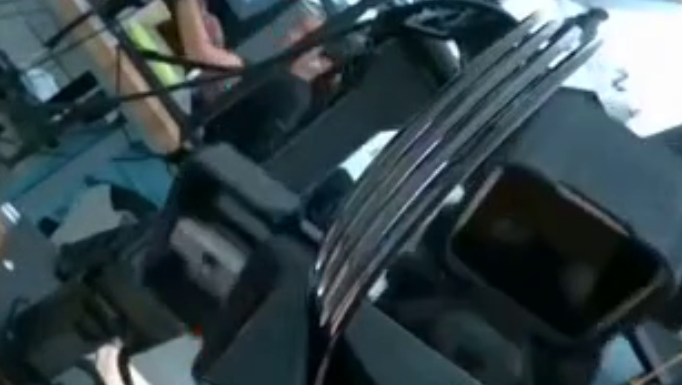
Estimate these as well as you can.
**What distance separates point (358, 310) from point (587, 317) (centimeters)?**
My estimate is 10.8 centimeters.

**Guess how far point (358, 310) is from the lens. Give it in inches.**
Maybe 3.7 inches.

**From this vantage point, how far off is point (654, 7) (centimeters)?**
The camera is 404.8 centimeters from point (654, 7).

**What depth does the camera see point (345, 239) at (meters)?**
0.098 meters from the camera.

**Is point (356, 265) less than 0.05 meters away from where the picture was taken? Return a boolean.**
False

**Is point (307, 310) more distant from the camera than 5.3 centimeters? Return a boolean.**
True

